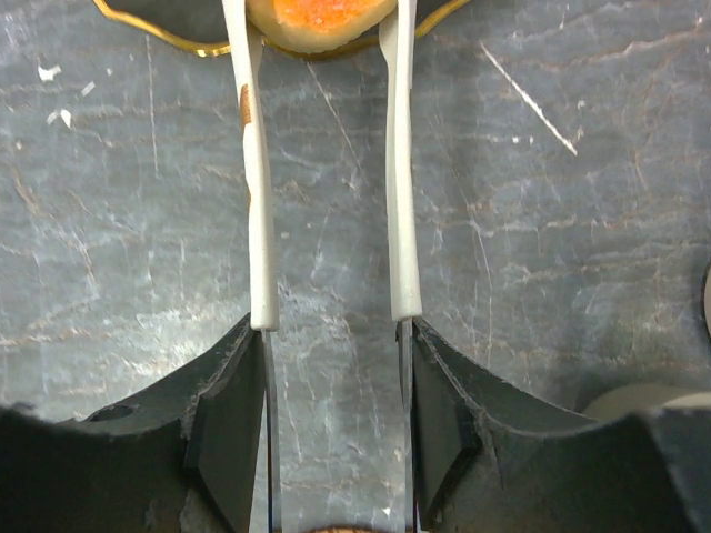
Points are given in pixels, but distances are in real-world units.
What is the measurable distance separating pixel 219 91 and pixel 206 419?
0.621ft

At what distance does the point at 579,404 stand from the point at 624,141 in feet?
0.397

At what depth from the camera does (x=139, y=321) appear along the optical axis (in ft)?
0.708

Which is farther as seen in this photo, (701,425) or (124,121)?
(124,121)

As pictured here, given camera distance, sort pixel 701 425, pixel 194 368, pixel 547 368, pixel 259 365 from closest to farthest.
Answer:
pixel 701 425 → pixel 194 368 → pixel 259 365 → pixel 547 368

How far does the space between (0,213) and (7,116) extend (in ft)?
0.159

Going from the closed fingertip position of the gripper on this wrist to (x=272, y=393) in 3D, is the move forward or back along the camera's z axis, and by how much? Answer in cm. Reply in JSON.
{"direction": "forward", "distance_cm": 6.0}

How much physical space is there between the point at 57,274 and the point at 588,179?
24.9cm

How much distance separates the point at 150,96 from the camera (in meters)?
0.227

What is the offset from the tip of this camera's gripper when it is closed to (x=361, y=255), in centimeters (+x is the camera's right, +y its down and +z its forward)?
(0.9, -2.2, 6.9)

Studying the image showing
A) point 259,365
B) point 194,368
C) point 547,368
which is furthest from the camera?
point 547,368

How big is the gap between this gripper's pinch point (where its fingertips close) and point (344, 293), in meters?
0.067

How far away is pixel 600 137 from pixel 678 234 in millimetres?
56

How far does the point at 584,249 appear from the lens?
21.8cm

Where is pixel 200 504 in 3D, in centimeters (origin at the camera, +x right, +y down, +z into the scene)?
(-2.5, 3.8, 7.6)

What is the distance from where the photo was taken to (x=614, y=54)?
22.8 centimetres

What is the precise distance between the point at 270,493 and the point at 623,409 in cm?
14.7

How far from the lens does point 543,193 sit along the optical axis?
0.221 meters

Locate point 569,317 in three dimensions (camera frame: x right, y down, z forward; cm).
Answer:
(9.4, 2.2, 21.5)

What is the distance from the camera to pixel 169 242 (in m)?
0.220

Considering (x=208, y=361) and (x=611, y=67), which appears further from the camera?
(x=611, y=67)

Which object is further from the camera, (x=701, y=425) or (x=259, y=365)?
(x=259, y=365)

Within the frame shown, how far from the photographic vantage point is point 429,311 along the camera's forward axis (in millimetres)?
215

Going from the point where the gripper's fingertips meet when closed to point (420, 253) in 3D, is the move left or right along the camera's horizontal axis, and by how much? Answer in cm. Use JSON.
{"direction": "right", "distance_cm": 3.6}

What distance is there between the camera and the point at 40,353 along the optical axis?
21.5 centimetres

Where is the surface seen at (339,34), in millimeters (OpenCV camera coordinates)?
(-5, -73, 150)

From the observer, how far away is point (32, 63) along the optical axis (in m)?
0.230
